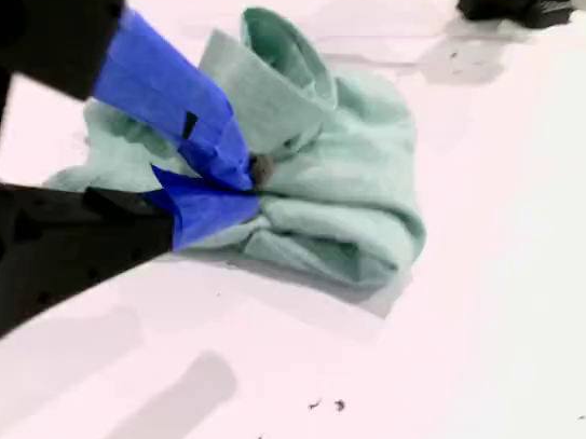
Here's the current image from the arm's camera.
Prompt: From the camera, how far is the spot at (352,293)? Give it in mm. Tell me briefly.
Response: Close to 128 mm.

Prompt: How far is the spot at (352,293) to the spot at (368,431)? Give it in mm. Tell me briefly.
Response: About 40 mm.

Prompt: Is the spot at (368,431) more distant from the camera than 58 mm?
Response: yes

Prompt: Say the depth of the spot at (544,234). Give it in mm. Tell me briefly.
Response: 141 mm, roughly.

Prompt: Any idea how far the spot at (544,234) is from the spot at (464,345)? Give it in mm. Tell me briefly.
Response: That's roughly 53 mm.

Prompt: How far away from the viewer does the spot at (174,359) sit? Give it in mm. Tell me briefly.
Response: Looks like 115 mm.

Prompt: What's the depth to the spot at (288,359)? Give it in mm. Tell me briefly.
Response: Depth: 113 mm.

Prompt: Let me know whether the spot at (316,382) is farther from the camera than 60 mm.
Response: yes

